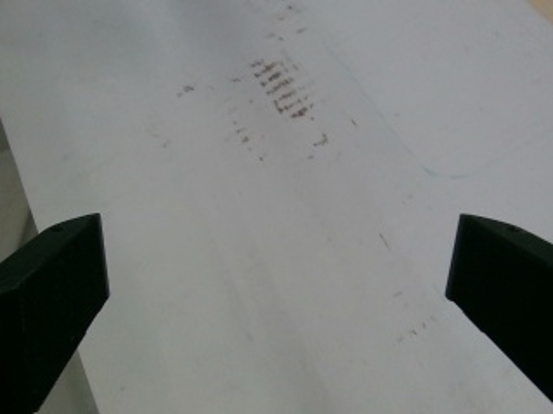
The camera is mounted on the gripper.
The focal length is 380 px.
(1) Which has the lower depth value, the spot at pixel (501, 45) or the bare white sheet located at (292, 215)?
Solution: The bare white sheet located at (292, 215).
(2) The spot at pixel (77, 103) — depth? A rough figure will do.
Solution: ~325mm.
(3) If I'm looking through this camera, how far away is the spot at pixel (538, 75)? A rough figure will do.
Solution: ~363mm.
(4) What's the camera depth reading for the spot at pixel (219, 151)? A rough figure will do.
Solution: ~317mm.
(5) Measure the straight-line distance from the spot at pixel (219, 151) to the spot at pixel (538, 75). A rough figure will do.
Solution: ~298mm.
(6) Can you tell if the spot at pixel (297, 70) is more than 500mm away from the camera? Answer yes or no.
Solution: No.
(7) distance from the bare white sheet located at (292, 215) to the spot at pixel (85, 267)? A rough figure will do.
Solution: ~226mm.
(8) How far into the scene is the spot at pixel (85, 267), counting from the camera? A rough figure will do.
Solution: ~81mm.
